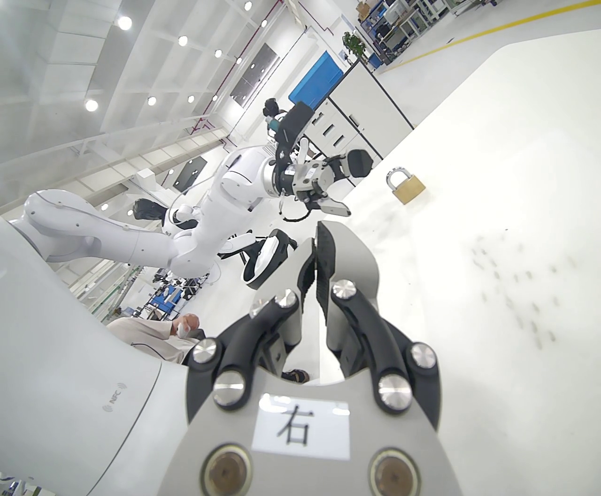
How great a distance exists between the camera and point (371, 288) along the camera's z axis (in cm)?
9.2

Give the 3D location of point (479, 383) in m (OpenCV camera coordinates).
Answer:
(0.134, 0.111, 0.157)

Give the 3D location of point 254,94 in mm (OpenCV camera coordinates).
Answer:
(-1098, -3349, 5301)

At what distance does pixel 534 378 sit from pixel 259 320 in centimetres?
18.9

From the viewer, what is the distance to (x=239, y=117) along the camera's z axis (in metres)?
5.548

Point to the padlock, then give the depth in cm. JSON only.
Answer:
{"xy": [406, 185], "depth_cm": 36.7}

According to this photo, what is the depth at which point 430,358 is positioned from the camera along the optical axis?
6.5 cm

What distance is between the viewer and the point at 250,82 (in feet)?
17.428

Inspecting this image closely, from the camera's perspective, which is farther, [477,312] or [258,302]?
[477,312]

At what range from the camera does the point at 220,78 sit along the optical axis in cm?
522.7

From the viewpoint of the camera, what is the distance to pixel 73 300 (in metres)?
0.328

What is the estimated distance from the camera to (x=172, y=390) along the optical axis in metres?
0.331

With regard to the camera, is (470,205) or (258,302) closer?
(258,302)

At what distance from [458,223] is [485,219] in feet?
0.097

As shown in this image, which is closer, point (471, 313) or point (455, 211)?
point (471, 313)

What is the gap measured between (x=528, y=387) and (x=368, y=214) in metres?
0.358

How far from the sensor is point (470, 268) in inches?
8.60

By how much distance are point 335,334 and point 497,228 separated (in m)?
0.233
